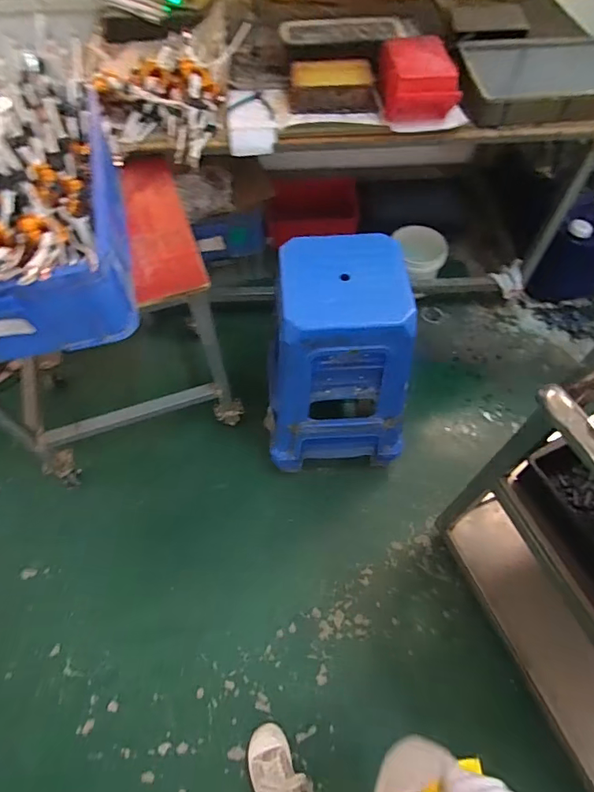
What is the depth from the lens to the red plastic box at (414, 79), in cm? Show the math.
Edge pixels: (421, 35), (420, 121)
Real size across the view: about 21.8 cm
Apparent size = sqrt((421 - 420)^2 + (121 - 35)^2) = 86 px
Focal length: about 460 px
Depth = focal length * real size / apparent size = 460 * 21.8 / 86 = 116.6 cm
